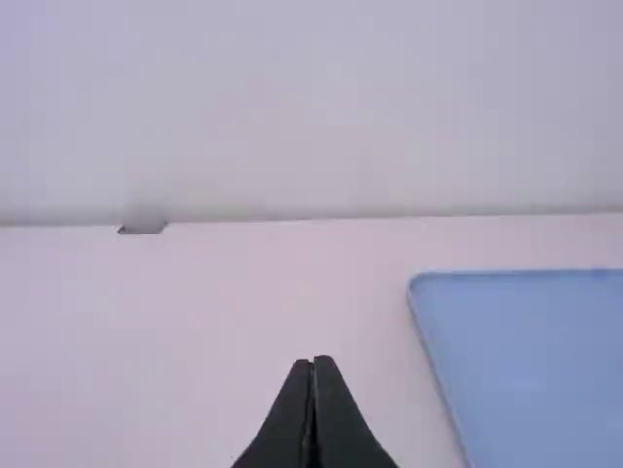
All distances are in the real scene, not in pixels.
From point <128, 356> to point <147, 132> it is 32.3cm.
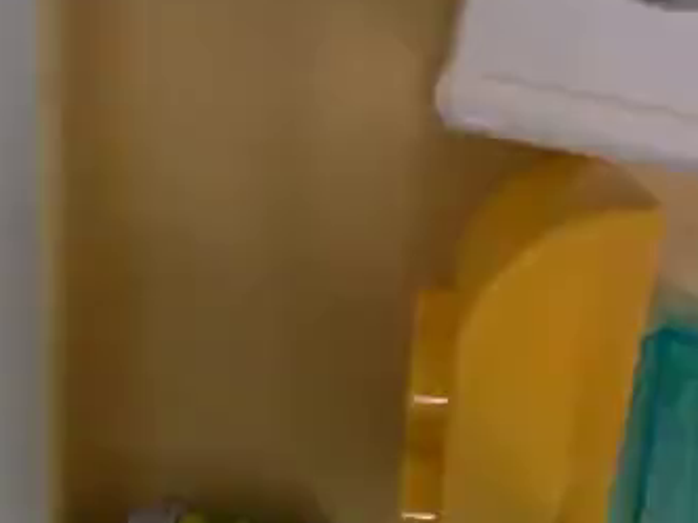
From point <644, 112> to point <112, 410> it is 9.5cm.
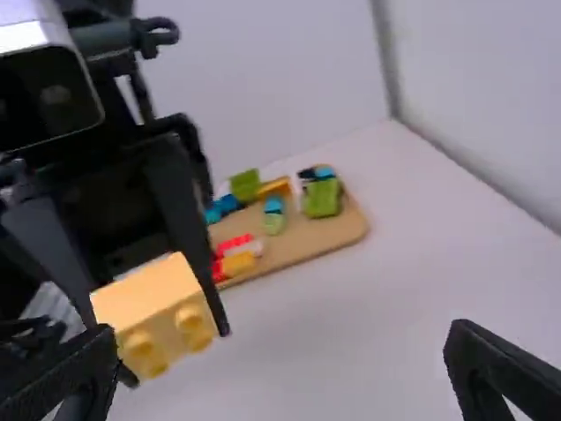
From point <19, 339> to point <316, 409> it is 44.3cm.
